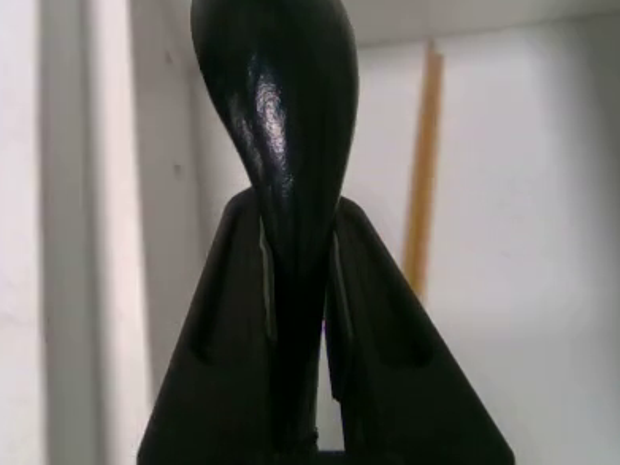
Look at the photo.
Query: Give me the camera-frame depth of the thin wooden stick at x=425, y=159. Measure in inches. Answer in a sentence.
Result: The thin wooden stick at x=425, y=159 has a depth from the camera of 13.3 inches.
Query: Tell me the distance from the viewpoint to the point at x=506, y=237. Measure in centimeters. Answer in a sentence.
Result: Along the camera's viewing axis, the point at x=506, y=237 is 32.9 centimeters out.
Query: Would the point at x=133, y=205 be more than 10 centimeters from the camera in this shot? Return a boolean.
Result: true
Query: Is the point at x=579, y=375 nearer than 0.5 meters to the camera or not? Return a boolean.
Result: true
